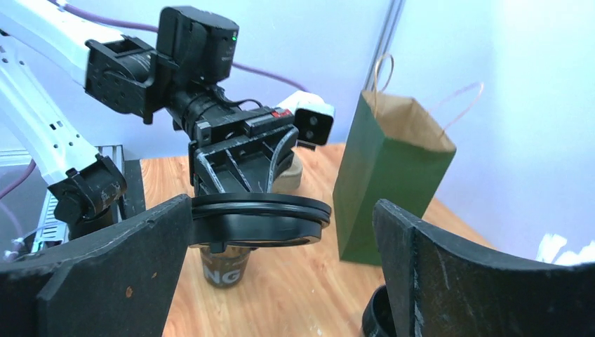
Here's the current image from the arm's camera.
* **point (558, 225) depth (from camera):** 0.586 metres
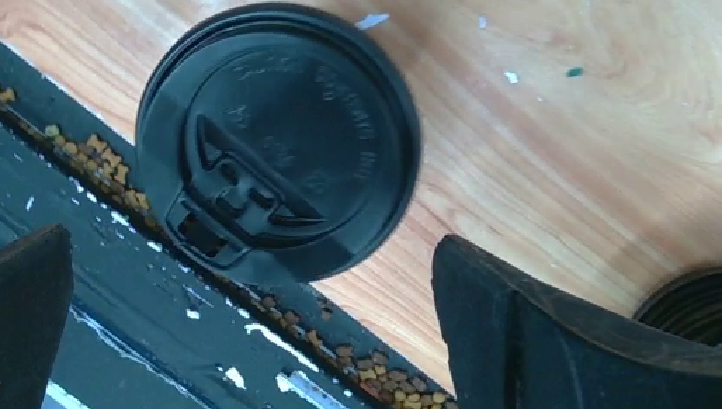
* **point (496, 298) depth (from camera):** 0.109 metres
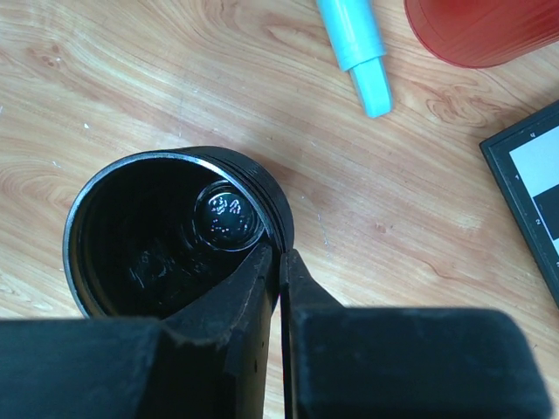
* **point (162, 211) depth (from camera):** 0.207 metres
